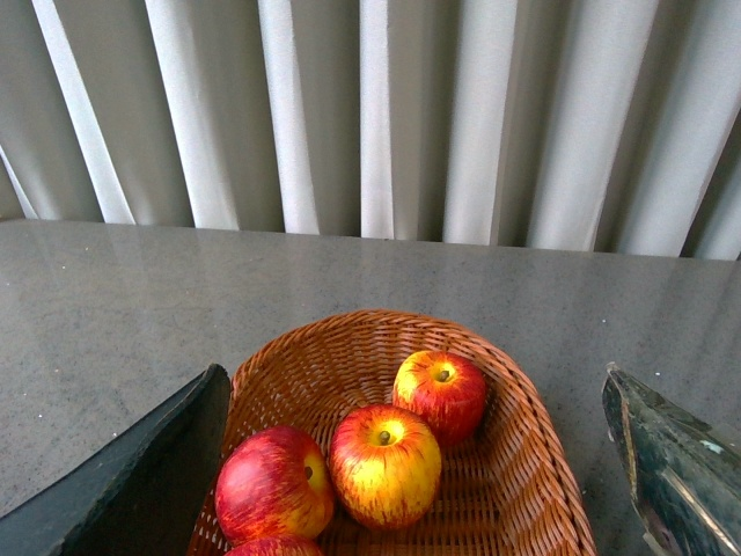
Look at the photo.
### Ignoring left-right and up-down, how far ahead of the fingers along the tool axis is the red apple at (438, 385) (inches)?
7.0 inches

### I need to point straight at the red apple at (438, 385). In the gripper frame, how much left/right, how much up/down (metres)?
0.041 metres to the right, 0.162 metres down

